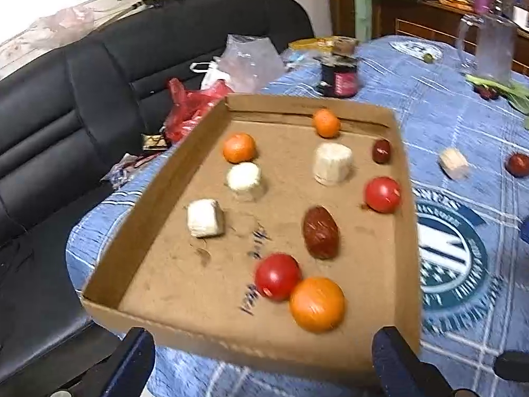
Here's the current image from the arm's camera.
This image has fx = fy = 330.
Not the length, the width: how wide is the red tomato at (277, 274), in inches? -> 1.0
Not the length, the width: how wide is the large orange at (318, 306), in inches? -> 1.3
Tell me how far it is between the cardboard tray at (159, 279) and the large orange at (318, 306). In inches, please. -> 4.8
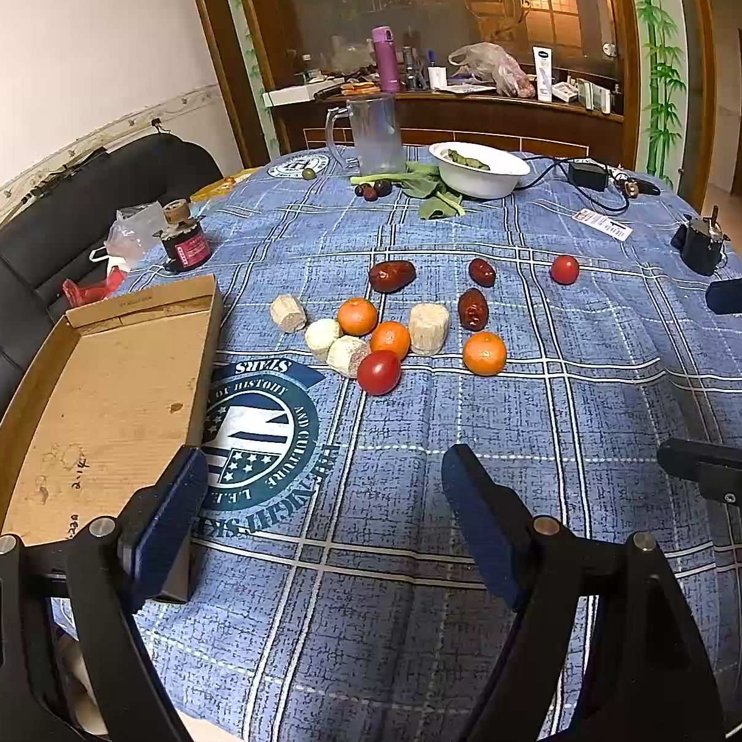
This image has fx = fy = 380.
Tell me how far it is between the cardboard tray at (114, 388) and the red tomato at (378, 375). In inches, please. -> 9.5
